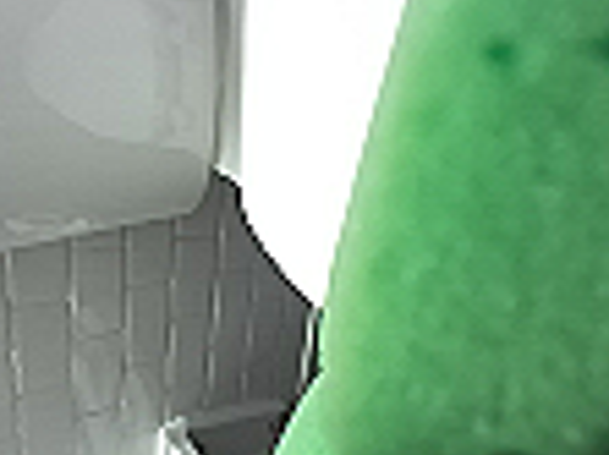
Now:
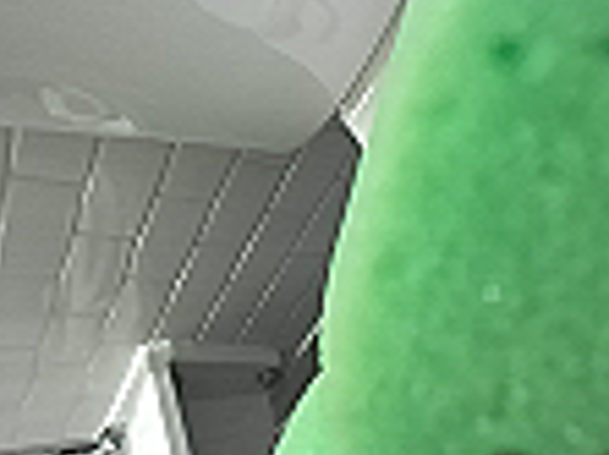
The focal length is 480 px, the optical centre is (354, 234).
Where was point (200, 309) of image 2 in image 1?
[196, 378]
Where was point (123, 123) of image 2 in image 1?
[78, 223]
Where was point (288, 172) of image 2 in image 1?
[220, 238]
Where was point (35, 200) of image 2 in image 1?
[35, 322]
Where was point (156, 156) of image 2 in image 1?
[112, 252]
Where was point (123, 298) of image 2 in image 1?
[129, 387]
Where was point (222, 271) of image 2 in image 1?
[200, 339]
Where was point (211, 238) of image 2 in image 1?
[180, 312]
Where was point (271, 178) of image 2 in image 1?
[208, 248]
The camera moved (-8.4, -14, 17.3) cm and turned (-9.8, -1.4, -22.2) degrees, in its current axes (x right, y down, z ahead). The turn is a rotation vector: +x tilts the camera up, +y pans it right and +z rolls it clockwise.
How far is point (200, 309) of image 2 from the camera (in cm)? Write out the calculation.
In image 1: (196, 378)
Lens distortion: small
With the camera's turn undone = (196, 378) rotated by (9.8, 1.4, 22.2) degrees = (187, 228)
Parallax in y = 228 - 309 = -81 px
Pixels from centre = 228 - 234 = -6 px
Depth = (focal length * move down - pixels from centre * move ahead) / parallax = (480 * (-14) - (-6) * 17.3) / (-81) = (-6720 - (-103.8)) / (-81) = -6616.2 / (-81) = 81.7 cm
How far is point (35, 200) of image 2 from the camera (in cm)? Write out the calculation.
In image 1: (35, 322)
Lens distortion: small
With the camera's turn undone = (35, 322) rotated by (9.8, 1.4, 22.2) degrees = (56, 117)
Parallax in y = 117 - 200 = -83 px
Pixels from centre = 117 - 234 = -117 px
Depth = (focal length * move down - pixels from centre * move ahead) / parallax = (480 * (-14) - (-117) * 17.3) / (-83) = (-6720 - (-2024.1)) / (-83) = -4695.9 / (-83) = 56.6 cm
